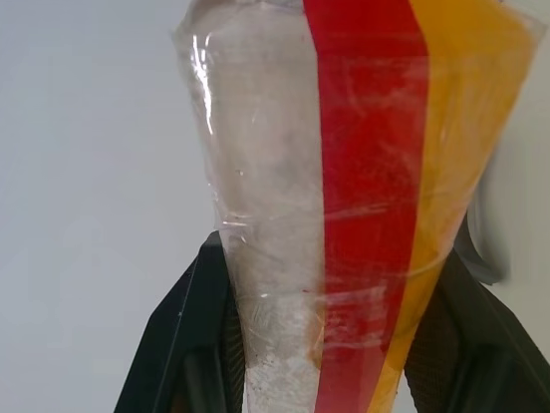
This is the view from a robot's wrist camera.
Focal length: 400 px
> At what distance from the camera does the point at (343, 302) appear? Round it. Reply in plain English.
The depth of the point at (343, 302) is 6 centimeters.
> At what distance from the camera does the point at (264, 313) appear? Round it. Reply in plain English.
The depth of the point at (264, 313) is 7 centimeters.
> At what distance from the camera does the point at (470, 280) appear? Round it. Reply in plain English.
The depth of the point at (470, 280) is 7 centimeters.
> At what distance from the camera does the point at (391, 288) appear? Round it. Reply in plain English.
The depth of the point at (391, 288) is 6 centimeters.
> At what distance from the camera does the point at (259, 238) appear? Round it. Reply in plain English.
The depth of the point at (259, 238) is 6 centimeters.
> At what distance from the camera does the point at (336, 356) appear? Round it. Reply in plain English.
The depth of the point at (336, 356) is 7 centimeters.
